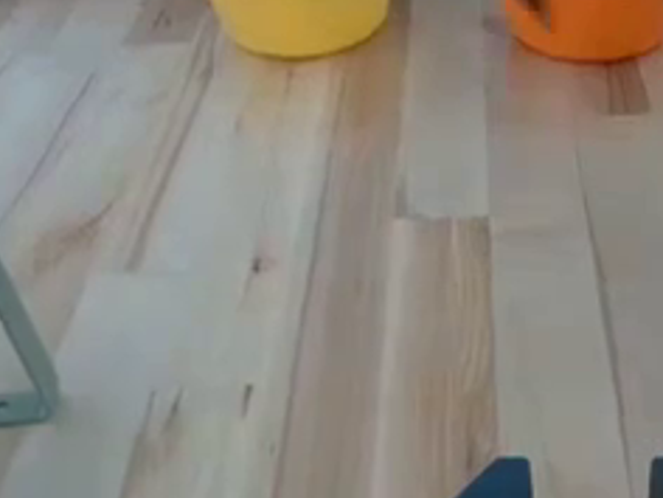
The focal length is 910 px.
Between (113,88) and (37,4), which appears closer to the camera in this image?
(113,88)

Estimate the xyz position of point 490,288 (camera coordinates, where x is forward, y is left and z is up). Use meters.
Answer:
(0.375, -0.066, -0.016)

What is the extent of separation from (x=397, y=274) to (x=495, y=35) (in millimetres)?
220

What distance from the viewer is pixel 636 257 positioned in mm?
376

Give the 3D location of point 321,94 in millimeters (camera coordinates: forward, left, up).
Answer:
(521, 3, 84)

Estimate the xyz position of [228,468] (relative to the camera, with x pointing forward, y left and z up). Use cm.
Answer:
(32.4, 3.5, -7.7)

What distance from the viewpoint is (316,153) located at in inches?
18.65

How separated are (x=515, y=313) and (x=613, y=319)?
0.130ft

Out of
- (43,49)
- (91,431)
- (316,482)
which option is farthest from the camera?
(43,49)

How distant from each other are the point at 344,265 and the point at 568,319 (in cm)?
10.2

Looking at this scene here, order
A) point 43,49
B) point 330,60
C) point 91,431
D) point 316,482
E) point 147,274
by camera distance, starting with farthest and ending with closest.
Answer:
1. point 43,49
2. point 330,60
3. point 147,274
4. point 91,431
5. point 316,482

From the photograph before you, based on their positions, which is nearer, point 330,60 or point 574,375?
point 574,375

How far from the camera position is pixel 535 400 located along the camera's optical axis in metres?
0.32

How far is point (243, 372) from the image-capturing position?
1.182 feet

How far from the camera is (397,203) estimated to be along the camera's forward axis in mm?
431

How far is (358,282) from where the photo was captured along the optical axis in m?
0.39

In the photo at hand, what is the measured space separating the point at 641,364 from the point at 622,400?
20 millimetres

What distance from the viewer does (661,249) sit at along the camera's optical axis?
0.38 meters

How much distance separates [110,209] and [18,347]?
0.432 ft

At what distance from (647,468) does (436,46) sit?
322 millimetres

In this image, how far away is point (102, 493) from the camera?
326 mm

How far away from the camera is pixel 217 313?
39.0cm

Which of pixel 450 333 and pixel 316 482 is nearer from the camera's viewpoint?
pixel 316 482
